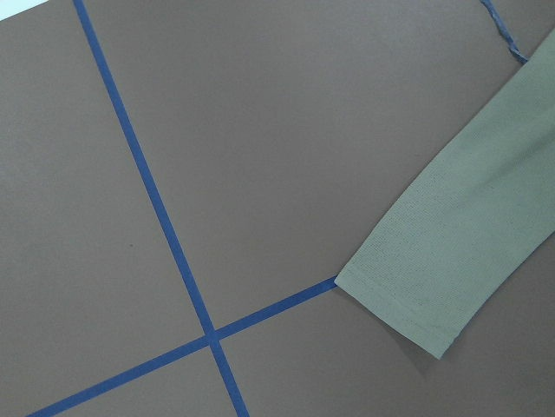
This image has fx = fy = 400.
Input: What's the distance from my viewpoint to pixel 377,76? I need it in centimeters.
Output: 41.8
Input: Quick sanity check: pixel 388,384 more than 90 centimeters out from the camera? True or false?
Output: false
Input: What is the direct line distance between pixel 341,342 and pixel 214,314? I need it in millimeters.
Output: 123
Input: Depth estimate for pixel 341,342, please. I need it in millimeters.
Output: 382
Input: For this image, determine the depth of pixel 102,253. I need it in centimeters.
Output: 39.6
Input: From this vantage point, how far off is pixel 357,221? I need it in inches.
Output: 15.7
